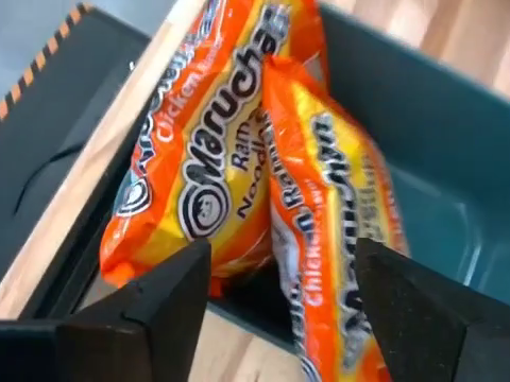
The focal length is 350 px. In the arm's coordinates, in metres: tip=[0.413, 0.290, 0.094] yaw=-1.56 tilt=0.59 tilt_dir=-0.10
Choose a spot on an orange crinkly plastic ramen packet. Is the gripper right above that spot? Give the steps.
Orange crinkly plastic ramen packet: at (333, 203)
Going straight down, the gripper lands at: (282, 256)
Gap right in the picture ≈ 0.015 m
Gap up in the picture ≈ 0.017 m
Picture right, in the arm's axes = (cos(yaw), sin(yaw)) = (cos(-1.56), sin(-1.56)) = (0.011, -1.000)
Picture up, in the arm's axes = (-sin(yaw), cos(yaw)) = (1.000, 0.011)
Move = gap right · picture right + gap up · picture up = 0.015 · (0.011, -1.000) + 0.017 · (1.000, 0.011) = (0.017, -0.015) m
Target = tip + move = (0.413, 0.290) + (0.017, -0.015) = (0.430, 0.275) m
Distance to move = √(0.017² + (-0.015)²) = 0.023 m
Lined up (within 0.02 m)? 0.023 ≥ 0.02, so no
